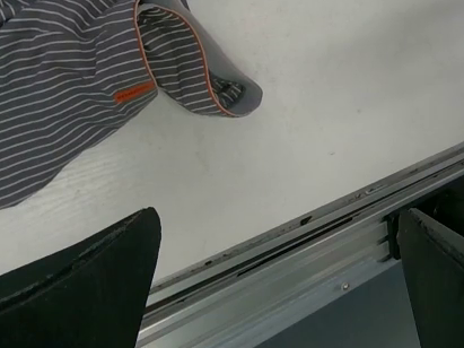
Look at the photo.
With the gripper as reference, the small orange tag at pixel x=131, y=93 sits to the left.
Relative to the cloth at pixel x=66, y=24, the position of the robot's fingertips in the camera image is lower.
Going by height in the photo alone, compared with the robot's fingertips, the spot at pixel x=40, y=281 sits lower.
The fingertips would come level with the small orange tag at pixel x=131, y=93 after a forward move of 16.1 centimeters.
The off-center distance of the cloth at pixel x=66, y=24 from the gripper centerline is 15.1 centimeters left.
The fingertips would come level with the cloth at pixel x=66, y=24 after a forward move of 17.5 centimeters.
